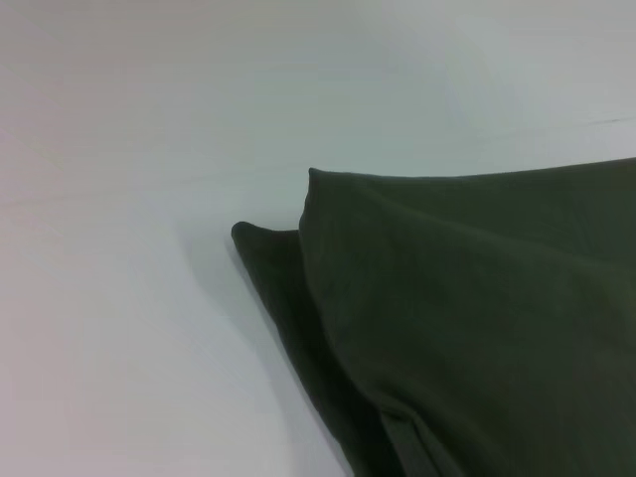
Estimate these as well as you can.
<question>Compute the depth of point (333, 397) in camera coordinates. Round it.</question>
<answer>0.24 m.</answer>
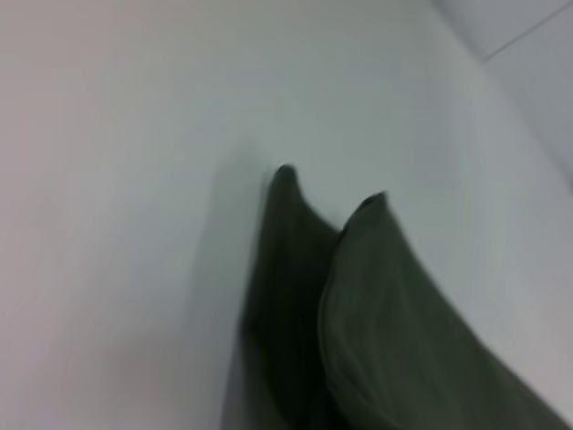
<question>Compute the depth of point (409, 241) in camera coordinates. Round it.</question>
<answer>0.43 m.</answer>
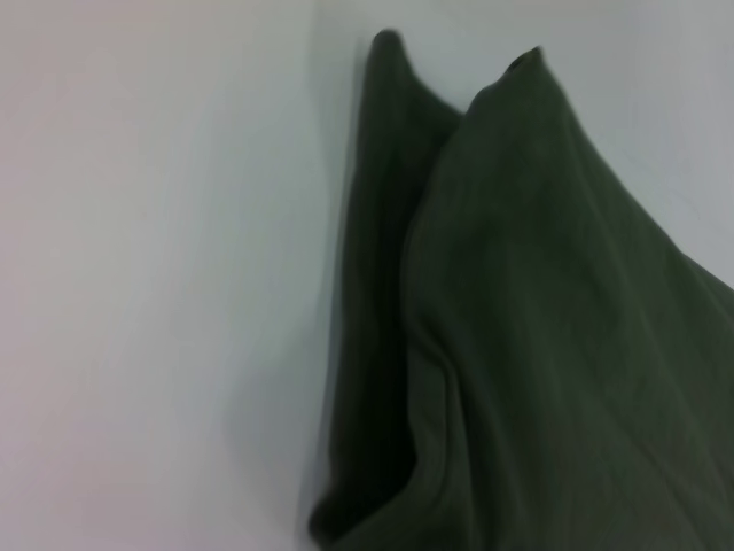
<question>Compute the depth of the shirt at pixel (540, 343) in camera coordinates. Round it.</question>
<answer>0.22 m.</answer>
